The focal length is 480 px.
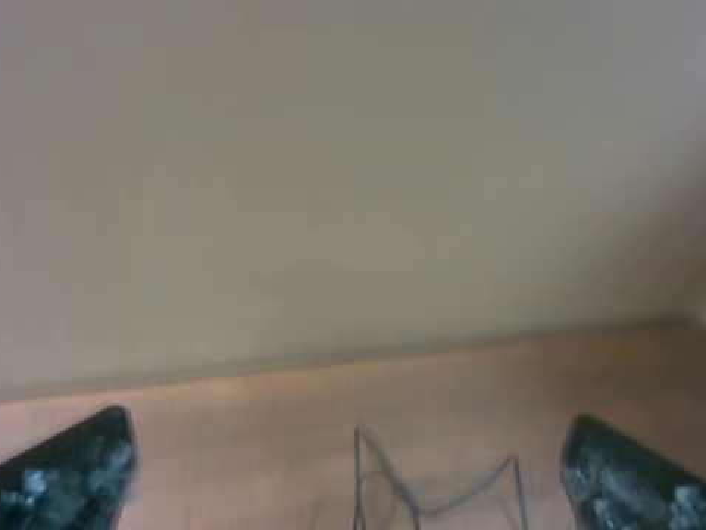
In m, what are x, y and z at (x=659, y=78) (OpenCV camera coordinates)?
(0.349, -0.212, 0.535)

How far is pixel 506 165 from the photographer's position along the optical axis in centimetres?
55.2

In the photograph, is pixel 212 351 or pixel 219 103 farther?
pixel 212 351

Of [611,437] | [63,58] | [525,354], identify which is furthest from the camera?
[525,354]

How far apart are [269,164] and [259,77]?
0.083 metres

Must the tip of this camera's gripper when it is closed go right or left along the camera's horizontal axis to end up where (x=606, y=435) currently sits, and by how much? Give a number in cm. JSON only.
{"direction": "right", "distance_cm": 4.4}

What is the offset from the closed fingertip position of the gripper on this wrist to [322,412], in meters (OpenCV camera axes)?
(-0.038, 0.157, 0.521)

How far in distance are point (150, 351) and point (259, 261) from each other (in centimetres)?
17.9

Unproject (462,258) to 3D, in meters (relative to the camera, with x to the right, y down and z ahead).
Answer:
(0.146, -0.009, 0.635)

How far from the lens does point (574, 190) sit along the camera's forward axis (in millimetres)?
615

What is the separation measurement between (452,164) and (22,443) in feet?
1.840

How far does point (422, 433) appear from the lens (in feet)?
2.039

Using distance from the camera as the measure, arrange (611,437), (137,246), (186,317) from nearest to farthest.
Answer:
(611,437) < (137,246) < (186,317)

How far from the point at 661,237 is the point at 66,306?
2.719ft

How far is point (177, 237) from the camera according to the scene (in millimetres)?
482

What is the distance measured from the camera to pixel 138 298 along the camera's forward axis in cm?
51.6

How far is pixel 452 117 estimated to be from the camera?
48.9cm

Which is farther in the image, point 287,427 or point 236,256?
point 287,427

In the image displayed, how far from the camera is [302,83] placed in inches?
16.49

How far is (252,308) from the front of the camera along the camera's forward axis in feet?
1.895

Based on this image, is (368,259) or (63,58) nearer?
(63,58)

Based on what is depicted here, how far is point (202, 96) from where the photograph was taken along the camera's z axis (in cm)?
39.9

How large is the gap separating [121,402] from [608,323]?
807mm

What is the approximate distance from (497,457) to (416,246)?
29.4 centimetres

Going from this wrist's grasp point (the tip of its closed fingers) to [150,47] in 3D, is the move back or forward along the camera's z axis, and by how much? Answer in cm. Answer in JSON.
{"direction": "forward", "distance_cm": 26.8}

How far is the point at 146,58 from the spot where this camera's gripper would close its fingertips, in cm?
37.0

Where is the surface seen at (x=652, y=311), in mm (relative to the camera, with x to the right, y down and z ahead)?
(565, 88, 890)
